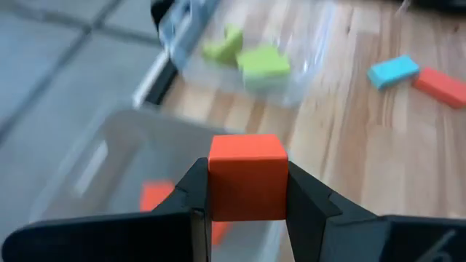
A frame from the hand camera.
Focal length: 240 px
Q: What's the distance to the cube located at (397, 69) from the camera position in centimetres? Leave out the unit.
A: 31.9
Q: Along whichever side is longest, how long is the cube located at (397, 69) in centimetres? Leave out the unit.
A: 6.3
